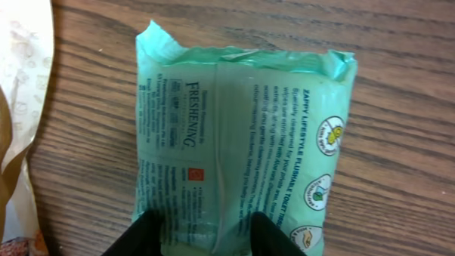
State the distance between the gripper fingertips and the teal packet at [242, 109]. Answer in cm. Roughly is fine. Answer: 5 cm.
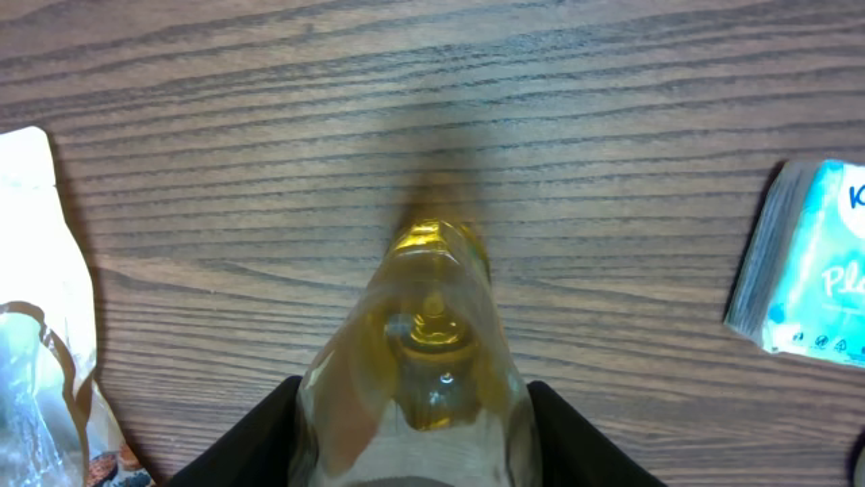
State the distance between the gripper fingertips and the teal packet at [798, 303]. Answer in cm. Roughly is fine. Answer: 16 cm.
